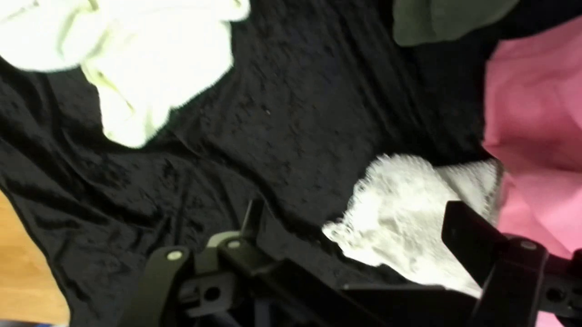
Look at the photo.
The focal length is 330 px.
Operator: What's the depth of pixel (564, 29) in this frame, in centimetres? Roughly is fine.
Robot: I'd estimate 21 centimetres.
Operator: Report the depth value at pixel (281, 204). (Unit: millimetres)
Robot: I'd say 338 millimetres.
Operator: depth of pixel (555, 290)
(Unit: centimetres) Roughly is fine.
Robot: Depth: 11 centimetres.
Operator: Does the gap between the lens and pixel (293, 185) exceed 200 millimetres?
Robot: Yes.
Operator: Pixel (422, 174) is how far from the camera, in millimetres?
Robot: Somewhere near 250 millimetres.
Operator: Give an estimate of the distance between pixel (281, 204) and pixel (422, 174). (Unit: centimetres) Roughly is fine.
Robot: Best guess: 14 centimetres.
